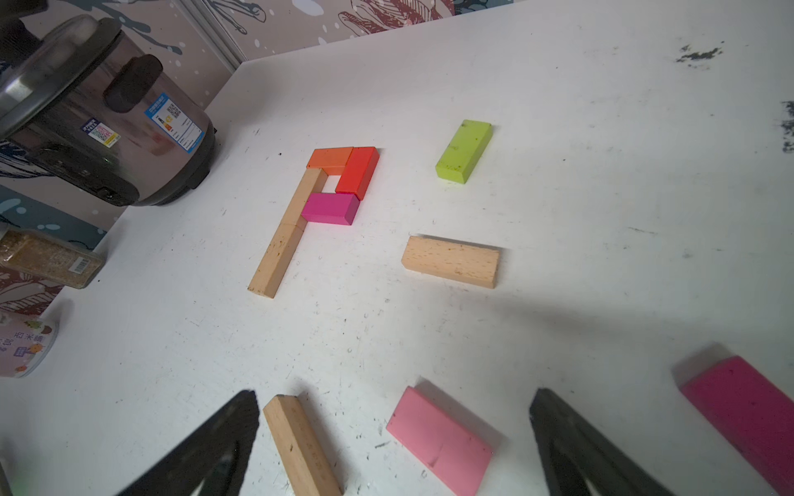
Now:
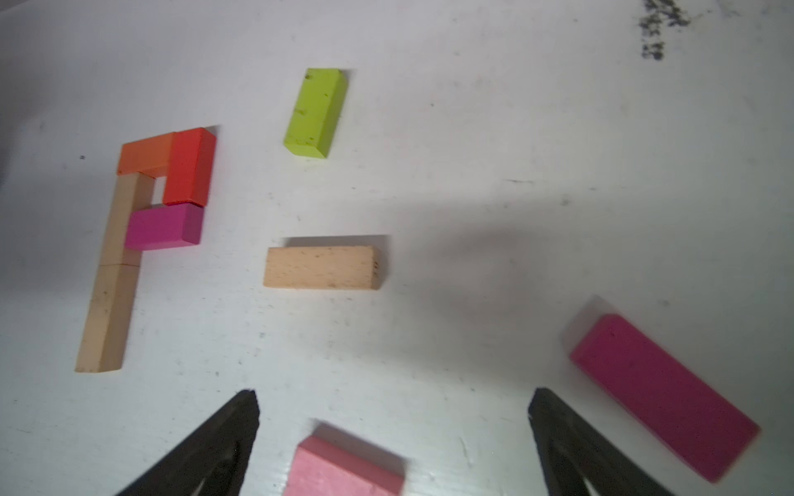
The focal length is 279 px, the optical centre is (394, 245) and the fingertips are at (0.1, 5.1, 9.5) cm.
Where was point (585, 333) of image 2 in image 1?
[700, 372]
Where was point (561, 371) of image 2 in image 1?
[667, 398]
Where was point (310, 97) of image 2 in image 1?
[463, 139]
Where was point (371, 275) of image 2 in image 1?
[494, 272]
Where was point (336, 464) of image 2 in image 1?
[438, 412]
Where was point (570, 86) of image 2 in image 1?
[701, 165]
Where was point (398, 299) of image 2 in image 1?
[510, 299]
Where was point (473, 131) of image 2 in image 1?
[600, 184]
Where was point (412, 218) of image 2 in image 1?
[533, 241]
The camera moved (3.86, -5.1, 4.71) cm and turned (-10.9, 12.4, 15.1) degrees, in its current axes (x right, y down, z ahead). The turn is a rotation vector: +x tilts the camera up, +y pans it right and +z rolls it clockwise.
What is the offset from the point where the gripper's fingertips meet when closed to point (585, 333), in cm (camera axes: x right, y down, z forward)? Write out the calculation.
In image 1: (700, 372)
Lens distortion: small
With the camera's turn undone = (700, 372) rotated by (10.9, -12.4, -15.1) degrees = (594, 238)
Parallax in y = 238 - 333 = -95 px
Pixels from centre = 238 - 245 = -7 px
Depth = (focal length · move down - pixels from centre · move ahead) / parallax = (279 · (-5.1) - (-7) · 4.71) / (-95) = (-1422.9 - (-32.97)) / (-95) = -1389.93 / (-95) = 14.6 cm
Right of the camera ≈ 10.0 cm
Down from the camera ≈ 4.3 cm
Offset = (right, down, depth) - fingertips = (10.0, 4.3, 14.6) - (0.1, 5.1, 9.5) = (9.9, -0.8, 5.1) cm
Is that point where the fingertips would close? no
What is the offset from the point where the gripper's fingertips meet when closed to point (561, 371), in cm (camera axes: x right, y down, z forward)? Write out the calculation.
In image 1: (667, 398)
Lens distortion: small
With the camera's turn undone = (667, 398) rotated by (10.9, -12.4, -15.1) degrees = (575, 265)
Parallax in y = 265 - 371 = -106 px
Pixels from centre = 265 - 245 = 20 px
Depth = (focal length · move down - pixels from centre · move ahead) / parallax = (279 · (-5.1) - 20 · 4.71) / (-106) = (-1422.9 - 94.2) / (-106) = -1517.1 / (-106) = 14.3 cm
Right of the camera ≈ 8.6 cm
Down from the camera ≈ 6.0 cm
Offset = (right, down, depth) - fingertips = (8.6, 6.0, 14.3) - (0.1, 5.1, 9.5) = (8.5, 0.9, 4.8) cm
Is that point where the fingertips would close? no
